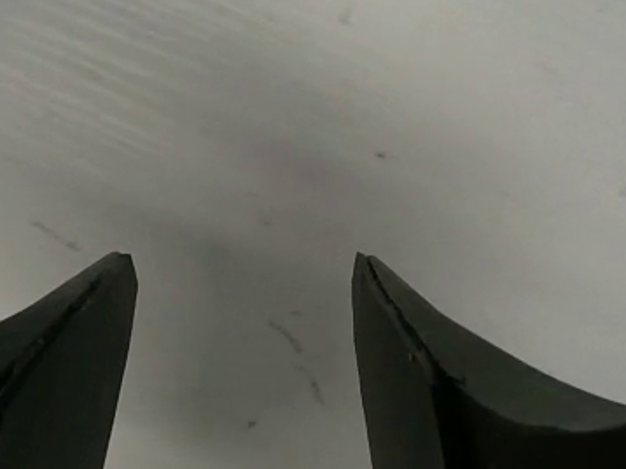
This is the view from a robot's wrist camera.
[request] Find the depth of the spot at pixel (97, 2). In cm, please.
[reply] Approx. 18.1 cm.
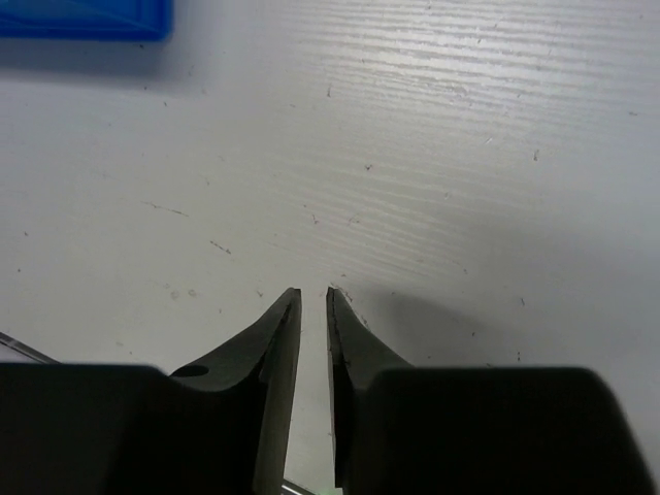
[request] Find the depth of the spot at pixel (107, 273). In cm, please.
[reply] Approx. 28.2 cm.
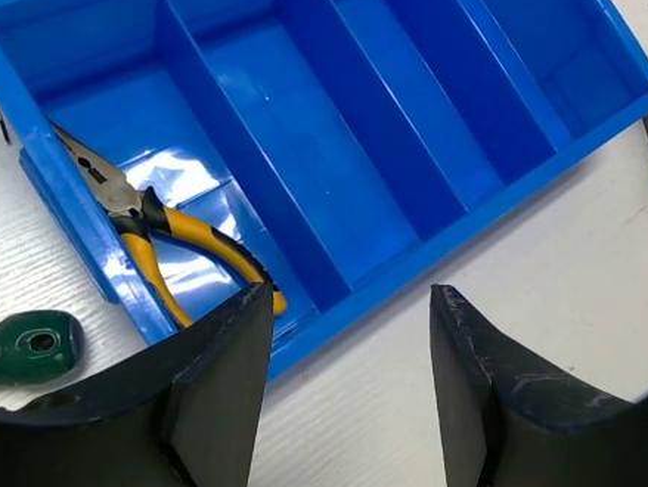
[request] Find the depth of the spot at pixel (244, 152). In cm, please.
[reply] Approx. 30.9 cm.
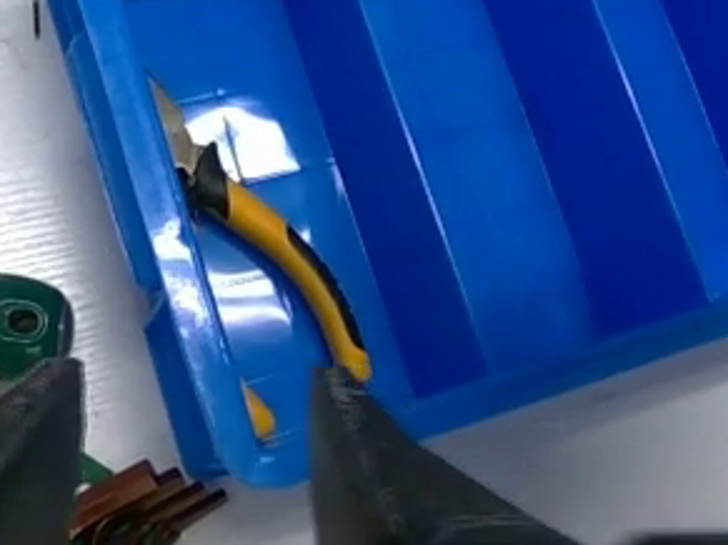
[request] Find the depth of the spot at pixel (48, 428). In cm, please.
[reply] Approx. 12.2 cm.
